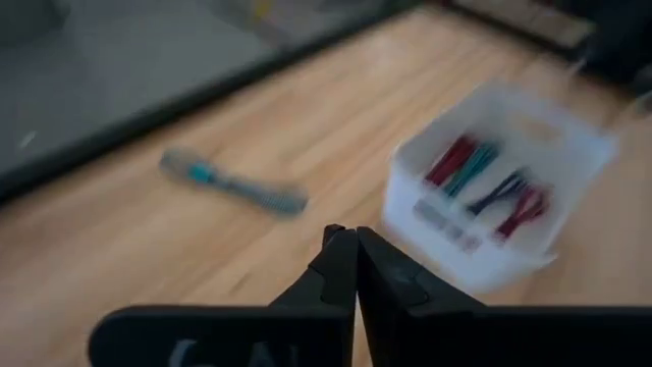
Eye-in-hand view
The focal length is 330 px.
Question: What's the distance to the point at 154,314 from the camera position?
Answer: 1.3 inches from the camera.

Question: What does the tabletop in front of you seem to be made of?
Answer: It seems to be made of light-coloured wood.

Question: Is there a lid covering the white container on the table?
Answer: No, the white container is open at the top.

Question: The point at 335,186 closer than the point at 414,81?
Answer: yes

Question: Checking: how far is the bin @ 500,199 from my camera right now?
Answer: It's roughly 14.2 inches from the lens.

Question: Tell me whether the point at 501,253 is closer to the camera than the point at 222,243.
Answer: yes

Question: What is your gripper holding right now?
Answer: Nothing

